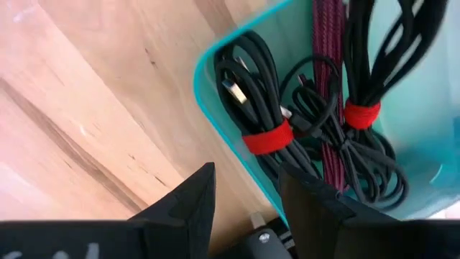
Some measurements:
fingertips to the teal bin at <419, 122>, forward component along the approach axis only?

11.3 centimetres

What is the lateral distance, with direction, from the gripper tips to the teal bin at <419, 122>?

17.0 centimetres right

